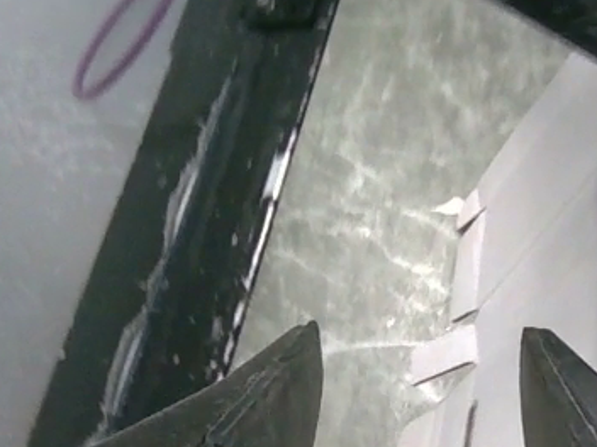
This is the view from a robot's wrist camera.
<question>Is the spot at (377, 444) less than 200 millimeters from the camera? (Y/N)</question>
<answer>N.</answer>
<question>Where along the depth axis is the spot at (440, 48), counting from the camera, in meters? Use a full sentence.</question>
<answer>The range from the camera to the spot at (440, 48) is 0.46 meters.</answer>
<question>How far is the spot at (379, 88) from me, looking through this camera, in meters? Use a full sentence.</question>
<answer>The spot at (379, 88) has a depth from the camera of 0.47 meters.</answer>
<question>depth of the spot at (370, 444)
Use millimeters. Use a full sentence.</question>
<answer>From the lens, the spot at (370, 444) is about 363 millimeters away.</answer>
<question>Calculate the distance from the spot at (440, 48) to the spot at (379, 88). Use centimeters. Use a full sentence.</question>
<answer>Going straight from the spot at (440, 48) to the spot at (379, 88) covers 5 centimeters.</answer>
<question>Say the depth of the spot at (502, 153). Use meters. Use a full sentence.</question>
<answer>The spot at (502, 153) has a depth from the camera of 0.38 meters.</answer>
